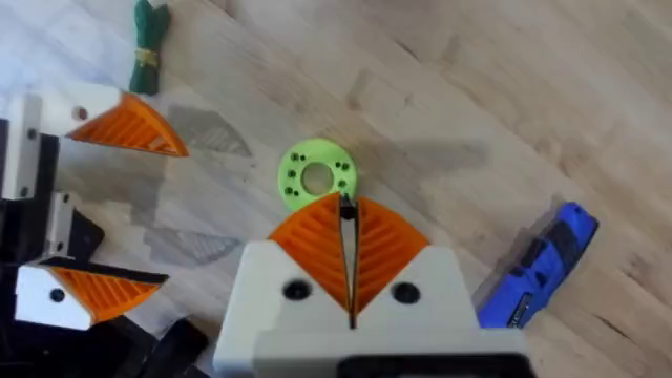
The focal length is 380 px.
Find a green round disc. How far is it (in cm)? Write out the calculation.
Pixel: (311, 151)
Edges: (277, 180), (353, 163)
Size in the image = √((353 - 277)² + (180 - 163)²) = 78 px
Physical size ≈ 8.7 cm
Distance = focal length · physical size / size in the image = 380 · 8.7 / 78 = 42.4 cm
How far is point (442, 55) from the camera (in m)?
0.432
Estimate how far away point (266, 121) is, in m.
0.438
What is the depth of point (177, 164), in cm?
44.8
